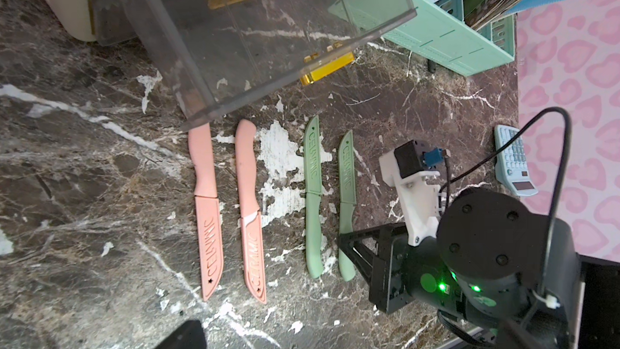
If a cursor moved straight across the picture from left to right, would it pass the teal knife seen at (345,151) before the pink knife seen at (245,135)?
no
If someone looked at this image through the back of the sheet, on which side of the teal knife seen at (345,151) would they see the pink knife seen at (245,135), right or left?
right
